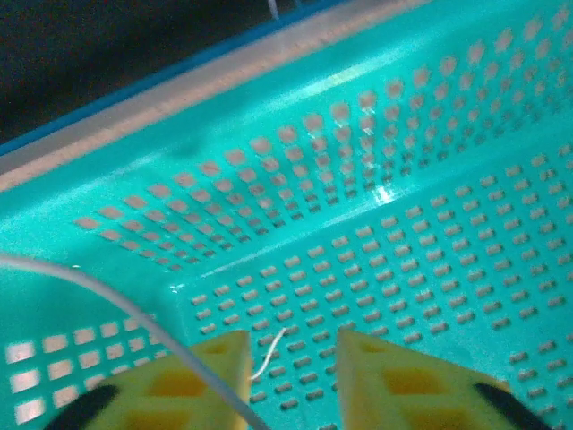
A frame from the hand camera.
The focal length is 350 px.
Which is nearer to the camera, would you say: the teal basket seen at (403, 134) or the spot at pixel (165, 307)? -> The teal basket seen at (403, 134).
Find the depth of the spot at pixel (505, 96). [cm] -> 15.7cm.
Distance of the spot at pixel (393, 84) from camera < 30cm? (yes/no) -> Yes.
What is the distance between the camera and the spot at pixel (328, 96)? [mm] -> 119mm.
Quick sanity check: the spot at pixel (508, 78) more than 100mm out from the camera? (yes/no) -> Yes.
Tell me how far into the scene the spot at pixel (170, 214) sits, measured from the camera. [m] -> 0.149m.
